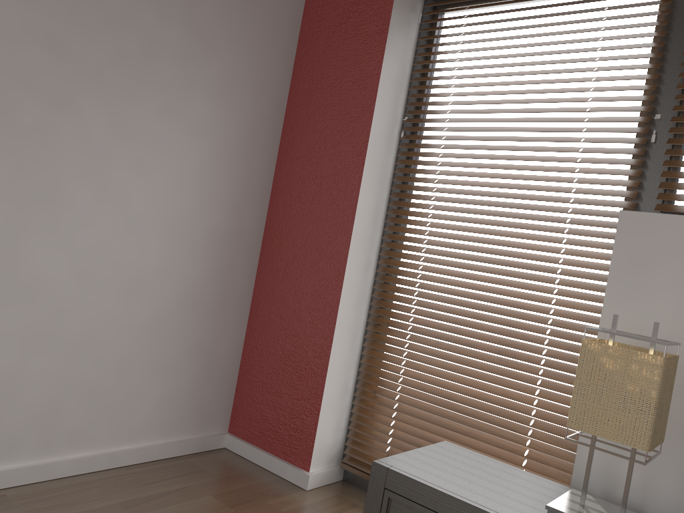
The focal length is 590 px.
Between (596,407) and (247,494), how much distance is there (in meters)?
1.37

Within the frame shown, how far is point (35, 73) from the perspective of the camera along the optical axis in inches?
72.3

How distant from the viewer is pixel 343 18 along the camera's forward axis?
8.26 feet

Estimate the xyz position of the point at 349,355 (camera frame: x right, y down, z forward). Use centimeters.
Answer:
(3, 41, 246)

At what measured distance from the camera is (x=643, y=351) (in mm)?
1475

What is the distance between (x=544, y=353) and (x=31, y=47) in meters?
1.95

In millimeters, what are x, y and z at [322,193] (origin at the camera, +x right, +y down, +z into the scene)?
(-83, -265, 2483)

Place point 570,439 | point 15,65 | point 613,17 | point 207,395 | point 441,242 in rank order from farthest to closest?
point 207,395, point 441,242, point 613,17, point 15,65, point 570,439

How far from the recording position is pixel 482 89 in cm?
234

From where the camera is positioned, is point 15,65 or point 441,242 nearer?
point 15,65

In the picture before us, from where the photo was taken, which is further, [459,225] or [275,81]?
[275,81]

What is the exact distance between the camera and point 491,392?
2.11 metres

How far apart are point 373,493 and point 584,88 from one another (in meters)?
1.50

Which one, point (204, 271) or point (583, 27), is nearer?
point (583, 27)

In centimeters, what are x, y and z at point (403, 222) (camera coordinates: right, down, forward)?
(25, -14, 242)

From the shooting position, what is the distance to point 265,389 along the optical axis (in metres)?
2.56

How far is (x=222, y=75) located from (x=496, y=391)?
1610 mm

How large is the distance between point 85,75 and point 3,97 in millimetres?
274

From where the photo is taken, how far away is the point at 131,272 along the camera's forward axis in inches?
86.1

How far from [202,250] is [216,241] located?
0.24 ft

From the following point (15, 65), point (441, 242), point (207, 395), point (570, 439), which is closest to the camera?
point (570, 439)

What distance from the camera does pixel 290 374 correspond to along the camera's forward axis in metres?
2.48

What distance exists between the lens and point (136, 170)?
2.15 m
